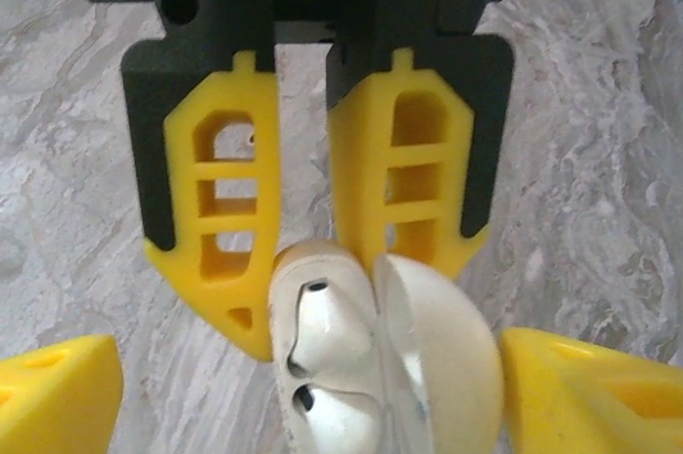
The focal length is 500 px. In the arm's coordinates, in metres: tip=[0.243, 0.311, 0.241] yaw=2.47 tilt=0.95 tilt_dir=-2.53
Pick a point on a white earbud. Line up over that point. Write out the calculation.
White earbud: at (344, 421)
Spot straight below the gripper: (308, 355)
Offset right in the image ≈ 0.005 m
Offset up in the image ≈ -0.011 m
Image right, in the arm's axes = (cos(yaw), sin(yaw)) = (cos(2.47), sin(2.47)) = (-0.783, 0.622)
Image up, in the arm's axes = (-sin(yaw), cos(yaw)) = (-0.622, -0.783)
Move = offset right × image right + offset up × image up = 0.005 × (-0.783, 0.622) + (-0.011) × (-0.622, -0.783) = (0.003, 0.012) m
Target = tip + move = (0.243, 0.311) + (0.003, 0.012) = (0.246, 0.323) m
Distance to move = √(0.003² + 0.012²) = 0.012 m
Already lined up (within 0.02 m)? 0.012 < 0.02, so yes
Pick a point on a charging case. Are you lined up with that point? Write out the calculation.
Charging case: at (390, 376)
Spot straight below the gripper: (308, 355)
Offset right in the image ≈ 0.011 m
Offset up in the image ≈ -0.004 m
Image right, in the arm's axes = (cos(yaw), sin(yaw)) = (cos(2.47), sin(2.47)) = (-0.783, 0.622)
Image up, in the arm's axes = (-sin(yaw), cos(yaw)) = (-0.622, -0.783)
Move = offset right × image right + offset up × image up = 0.011 × (-0.783, 0.622) + (-0.004) × (-0.622, -0.783) = (-0.006, 0.010) m
Target = tip + move = (0.243, 0.311) + (-0.006, 0.010) = (0.237, 0.321) m
Distance to move = √((-0.006)² + 0.010²) = 0.012 m
Lined up (within 0.02 m)? 0.012 < 0.02, so yes
